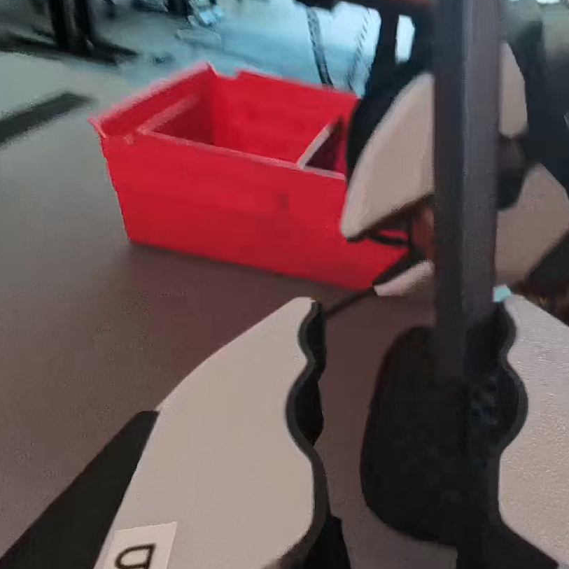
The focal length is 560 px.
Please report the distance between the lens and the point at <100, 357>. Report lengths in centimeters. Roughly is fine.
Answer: 40 centimeters
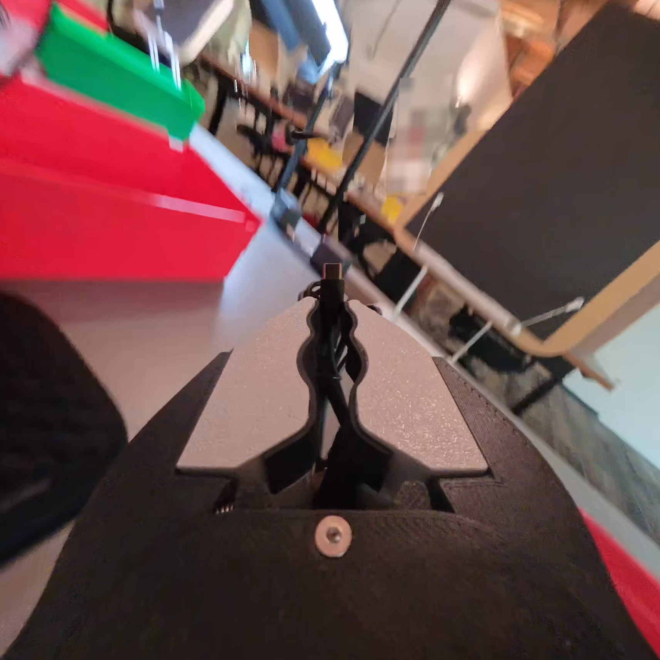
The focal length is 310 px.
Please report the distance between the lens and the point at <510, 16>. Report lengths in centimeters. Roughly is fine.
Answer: 360 centimeters
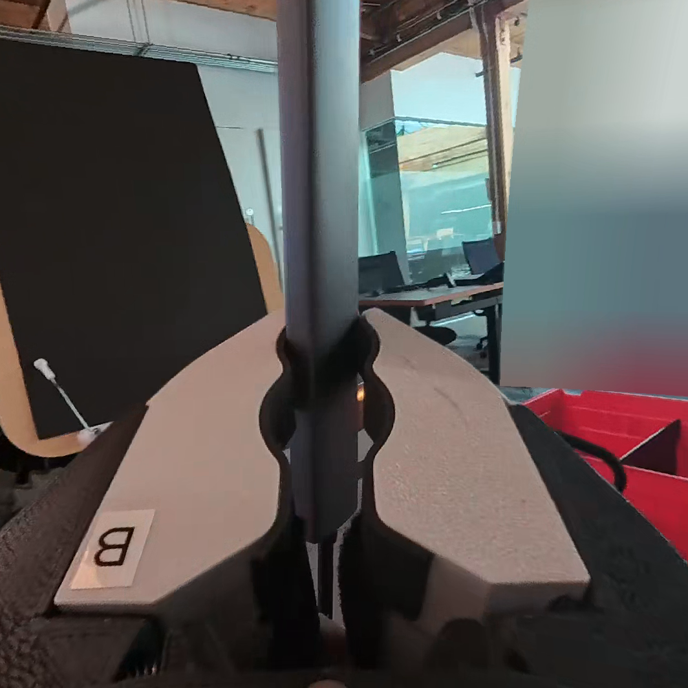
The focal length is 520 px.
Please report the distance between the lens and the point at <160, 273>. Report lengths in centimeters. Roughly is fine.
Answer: 60 centimeters
